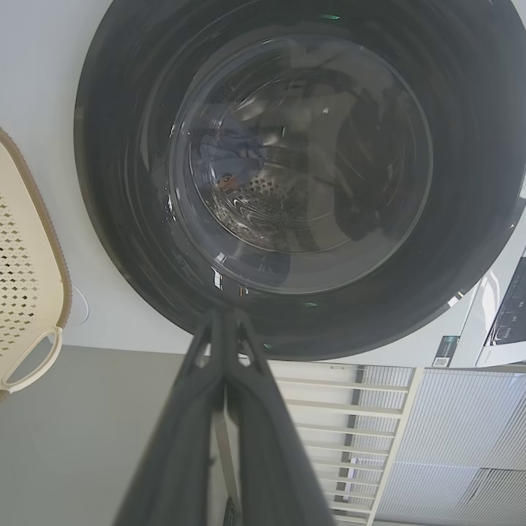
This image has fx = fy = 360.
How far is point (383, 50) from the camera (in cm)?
32.4
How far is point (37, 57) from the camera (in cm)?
36.8
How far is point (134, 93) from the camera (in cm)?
34.8
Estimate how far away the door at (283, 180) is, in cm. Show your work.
True span ≈ 44.2 cm
Edges: (79, 180), (520, 180)
Span in pixels = 520 - 79 = 441 px
Depth = focal length * true span / span in pixels = 360 * 44.2 / 441 = 36.1 cm
